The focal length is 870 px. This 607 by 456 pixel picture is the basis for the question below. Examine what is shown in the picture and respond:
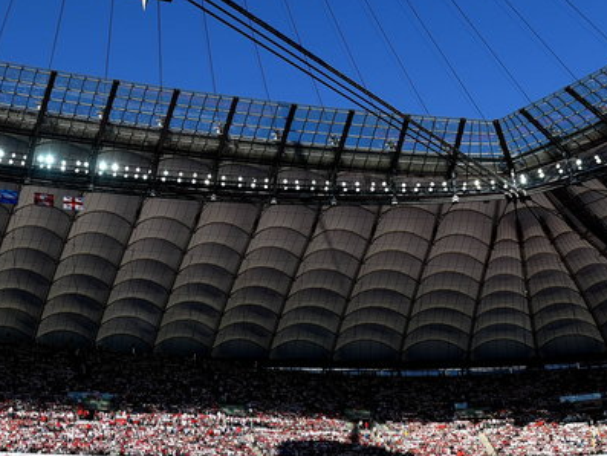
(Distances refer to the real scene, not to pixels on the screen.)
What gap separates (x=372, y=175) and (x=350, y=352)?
654 inches

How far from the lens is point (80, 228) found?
57.4m

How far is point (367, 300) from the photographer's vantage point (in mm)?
67070

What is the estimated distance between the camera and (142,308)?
62.3 metres

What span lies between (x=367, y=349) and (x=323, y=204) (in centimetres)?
1585

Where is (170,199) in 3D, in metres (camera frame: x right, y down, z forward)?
(-9.05, -1.92, 58.61)

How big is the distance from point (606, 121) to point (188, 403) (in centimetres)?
3419

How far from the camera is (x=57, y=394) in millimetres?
60112

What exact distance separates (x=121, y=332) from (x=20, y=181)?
580 inches

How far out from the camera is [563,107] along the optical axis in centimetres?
5954

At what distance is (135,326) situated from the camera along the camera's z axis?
63.3m

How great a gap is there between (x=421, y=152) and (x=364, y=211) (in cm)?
565

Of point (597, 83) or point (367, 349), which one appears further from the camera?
point (367, 349)

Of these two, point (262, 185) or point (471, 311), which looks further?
point (471, 311)

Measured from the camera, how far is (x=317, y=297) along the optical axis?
65888 millimetres

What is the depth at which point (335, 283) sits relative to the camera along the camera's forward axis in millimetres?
65332

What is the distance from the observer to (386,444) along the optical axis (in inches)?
2507

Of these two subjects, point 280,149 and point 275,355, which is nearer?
point 280,149

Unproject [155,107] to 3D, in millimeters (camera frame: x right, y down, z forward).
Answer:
(-9514, -7714, 55036)

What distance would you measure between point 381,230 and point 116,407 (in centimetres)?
2264

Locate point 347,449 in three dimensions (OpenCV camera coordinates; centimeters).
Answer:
(296, 1528, 6156)
